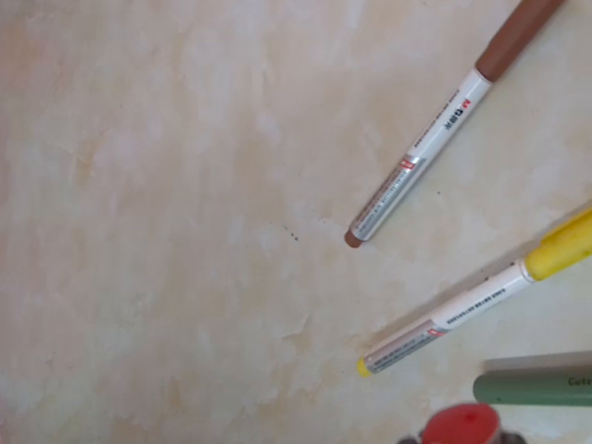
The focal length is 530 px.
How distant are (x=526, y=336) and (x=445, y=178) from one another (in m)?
0.069

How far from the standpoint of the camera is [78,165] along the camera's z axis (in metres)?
0.517

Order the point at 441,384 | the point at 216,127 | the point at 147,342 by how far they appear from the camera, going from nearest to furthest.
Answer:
the point at 441,384, the point at 216,127, the point at 147,342

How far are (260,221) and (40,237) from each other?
0.336 metres

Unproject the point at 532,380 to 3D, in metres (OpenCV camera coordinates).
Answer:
(0.086, 0.055, 0.183)

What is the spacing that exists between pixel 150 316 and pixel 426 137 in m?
0.277

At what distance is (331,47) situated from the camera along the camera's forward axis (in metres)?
0.269

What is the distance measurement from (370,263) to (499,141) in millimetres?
88

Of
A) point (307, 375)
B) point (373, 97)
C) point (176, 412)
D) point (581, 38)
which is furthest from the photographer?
point (176, 412)

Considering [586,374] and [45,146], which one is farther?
[45,146]

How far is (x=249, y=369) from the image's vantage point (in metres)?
0.337

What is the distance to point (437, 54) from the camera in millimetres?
217

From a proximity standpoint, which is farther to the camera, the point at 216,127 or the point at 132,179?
the point at 132,179

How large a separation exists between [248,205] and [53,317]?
12.10 inches

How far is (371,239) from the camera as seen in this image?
25.5 cm

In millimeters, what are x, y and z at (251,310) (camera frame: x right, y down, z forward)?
(-21, 46, 333)

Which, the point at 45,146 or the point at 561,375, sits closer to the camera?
the point at 561,375

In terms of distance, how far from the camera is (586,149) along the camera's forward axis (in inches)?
6.59

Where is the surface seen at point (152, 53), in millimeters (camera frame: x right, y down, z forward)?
(-95, -114, 412)

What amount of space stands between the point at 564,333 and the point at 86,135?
16.80 inches

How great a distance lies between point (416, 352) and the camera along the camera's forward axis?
9.33 inches

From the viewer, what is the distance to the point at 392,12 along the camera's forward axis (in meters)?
0.235

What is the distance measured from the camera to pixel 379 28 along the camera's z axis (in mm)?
242
